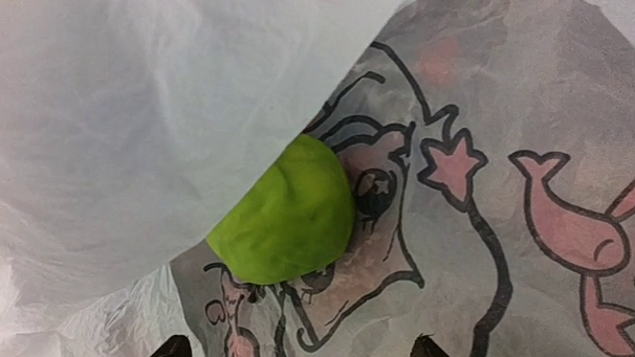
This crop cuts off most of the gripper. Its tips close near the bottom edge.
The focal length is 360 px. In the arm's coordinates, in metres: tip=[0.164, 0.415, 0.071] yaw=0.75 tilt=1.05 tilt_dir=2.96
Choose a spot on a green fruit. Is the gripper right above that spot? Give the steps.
Green fruit: pixel (289, 228)
Spot straight below the gripper: (407, 332)
Gap right in the image ~ -0.033 m
Gap up in the image ~ 0.045 m
Image right, in the arm's axes = (cos(yaw), sin(yaw)) = (cos(0.75), sin(0.75)) = (0.732, 0.682)
Image up, in the arm's axes = (-sin(yaw), cos(yaw)) = (-0.682, 0.732)
Move = gap right * image right + gap up * image up = -0.033 * (0.732, 0.682) + 0.045 * (-0.682, 0.732) = (-0.055, 0.010) m
New position = tip + move = (0.164, 0.415) + (-0.055, 0.010) = (0.109, 0.425) m
Length of the move = sqrt((-0.055)**2 + 0.010**2) = 0.056 m
Lined up (within 0.02 m)? 0.056 >= 0.02, so no
